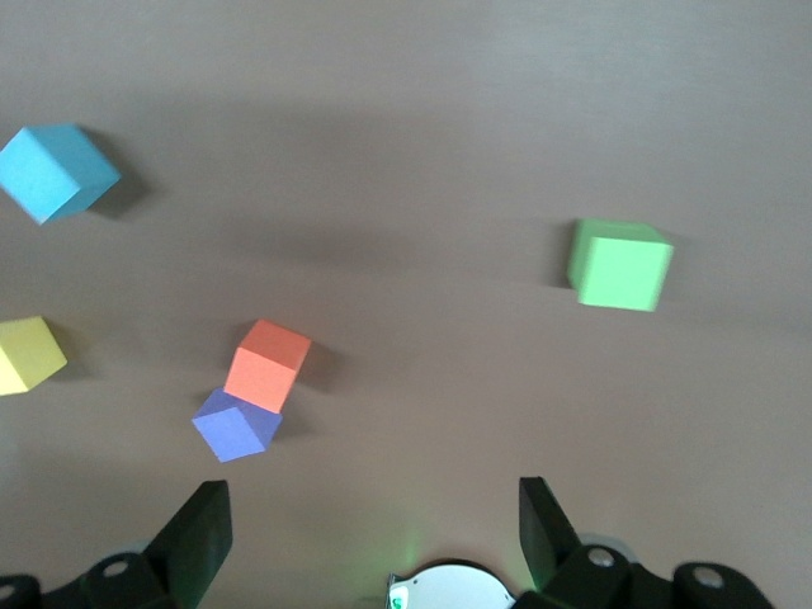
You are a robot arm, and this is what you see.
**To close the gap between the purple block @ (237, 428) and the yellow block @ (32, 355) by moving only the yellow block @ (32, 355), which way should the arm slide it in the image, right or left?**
right

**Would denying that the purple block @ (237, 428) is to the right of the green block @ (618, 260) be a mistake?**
no

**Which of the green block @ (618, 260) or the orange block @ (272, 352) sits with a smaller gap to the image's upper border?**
the green block

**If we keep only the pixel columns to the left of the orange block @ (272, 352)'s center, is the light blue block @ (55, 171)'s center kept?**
yes

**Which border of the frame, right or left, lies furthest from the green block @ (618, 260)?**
left

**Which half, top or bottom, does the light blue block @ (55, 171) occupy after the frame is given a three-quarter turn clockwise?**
bottom

